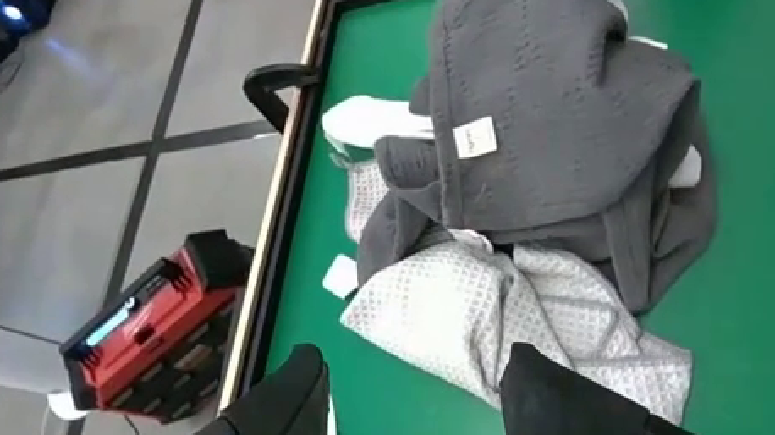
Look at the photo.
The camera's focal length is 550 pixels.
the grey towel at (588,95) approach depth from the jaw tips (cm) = 25.1
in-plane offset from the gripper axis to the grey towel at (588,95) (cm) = right 12.5, then up 4.6
